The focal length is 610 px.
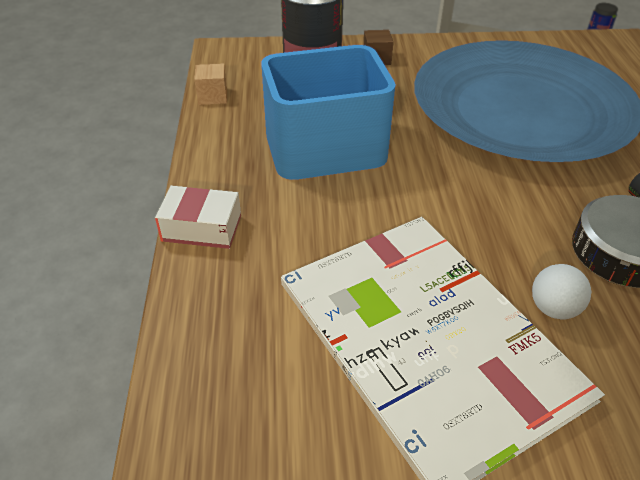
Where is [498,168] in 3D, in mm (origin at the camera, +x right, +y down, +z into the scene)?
(181, -72, 617)

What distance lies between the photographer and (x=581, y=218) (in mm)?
520

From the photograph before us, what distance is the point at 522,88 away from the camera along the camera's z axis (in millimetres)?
718

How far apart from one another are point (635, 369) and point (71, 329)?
3.570 ft

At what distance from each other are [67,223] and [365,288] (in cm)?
117.0

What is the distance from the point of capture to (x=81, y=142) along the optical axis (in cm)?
169.6

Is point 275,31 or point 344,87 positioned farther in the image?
point 275,31

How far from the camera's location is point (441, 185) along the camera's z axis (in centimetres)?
59.8

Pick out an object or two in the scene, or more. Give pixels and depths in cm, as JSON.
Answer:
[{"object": "block", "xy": [380, 44], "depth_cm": 74.2}, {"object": "bin", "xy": [329, 120], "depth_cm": 56.3}]

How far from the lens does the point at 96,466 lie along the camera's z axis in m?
1.041

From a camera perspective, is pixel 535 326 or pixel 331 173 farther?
pixel 331 173

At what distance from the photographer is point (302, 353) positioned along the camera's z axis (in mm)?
459

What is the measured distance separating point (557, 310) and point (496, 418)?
0.103 meters

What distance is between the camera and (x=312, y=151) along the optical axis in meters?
0.584

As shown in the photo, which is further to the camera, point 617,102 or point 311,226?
point 617,102

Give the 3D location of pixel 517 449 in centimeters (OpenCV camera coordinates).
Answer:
(12.8, 13.6, 39.5)

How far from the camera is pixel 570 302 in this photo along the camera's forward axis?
1.491 feet

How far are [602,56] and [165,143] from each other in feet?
3.964
